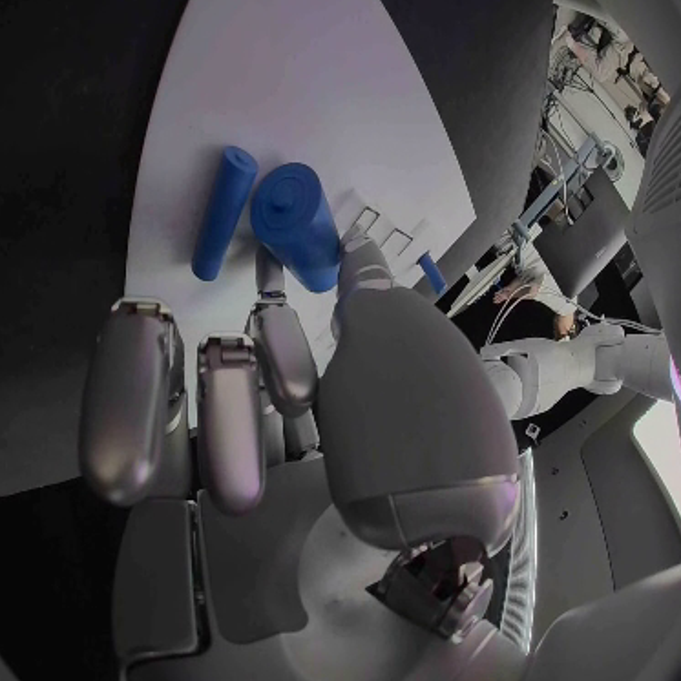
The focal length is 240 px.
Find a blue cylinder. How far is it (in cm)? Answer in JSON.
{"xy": [238, 170], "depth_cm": 8.2}
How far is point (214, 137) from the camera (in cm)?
7.7
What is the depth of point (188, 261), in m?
0.112
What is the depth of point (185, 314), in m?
0.138
